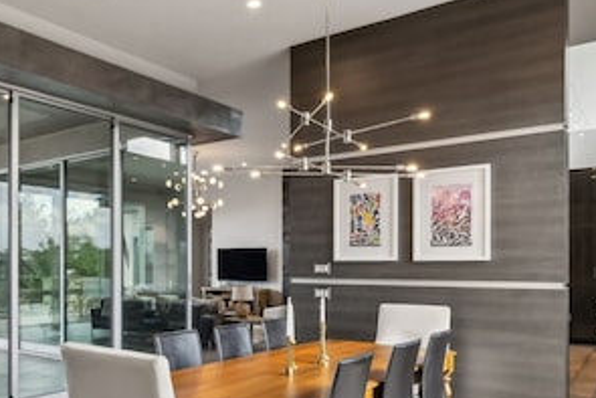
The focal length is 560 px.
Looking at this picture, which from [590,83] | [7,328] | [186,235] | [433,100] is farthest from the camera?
[590,83]

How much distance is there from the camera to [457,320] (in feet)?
15.9

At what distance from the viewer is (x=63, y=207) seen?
16.6 ft

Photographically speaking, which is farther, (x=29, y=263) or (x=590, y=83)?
(x=590, y=83)

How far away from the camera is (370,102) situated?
17.8 feet

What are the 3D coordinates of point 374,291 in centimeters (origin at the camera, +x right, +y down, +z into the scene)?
(65, 86, 520)

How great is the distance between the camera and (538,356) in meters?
4.56

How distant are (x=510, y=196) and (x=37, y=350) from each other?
13.5 feet

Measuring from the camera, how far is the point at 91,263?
17.2ft

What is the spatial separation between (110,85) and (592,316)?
8.34m

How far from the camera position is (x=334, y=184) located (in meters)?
5.47

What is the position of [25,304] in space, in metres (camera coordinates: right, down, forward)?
(-2.38, 0.91, 4.52)

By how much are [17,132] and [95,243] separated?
51.7 inches

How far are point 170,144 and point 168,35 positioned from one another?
4.29 feet

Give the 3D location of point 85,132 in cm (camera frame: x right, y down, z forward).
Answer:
(-209, -65, 539)

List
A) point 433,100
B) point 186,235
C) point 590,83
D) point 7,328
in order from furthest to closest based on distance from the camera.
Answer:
1. point 590,83
2. point 186,235
3. point 433,100
4. point 7,328

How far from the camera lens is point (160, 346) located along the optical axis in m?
3.17

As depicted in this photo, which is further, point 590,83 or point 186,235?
point 590,83

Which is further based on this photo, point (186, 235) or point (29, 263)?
point (186, 235)

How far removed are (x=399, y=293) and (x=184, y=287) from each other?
2425 mm

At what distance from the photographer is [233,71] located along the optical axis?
644 centimetres

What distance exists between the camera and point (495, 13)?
197 inches

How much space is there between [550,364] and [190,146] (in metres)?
4.15
